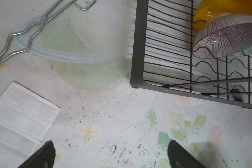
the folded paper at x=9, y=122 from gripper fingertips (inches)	7.5
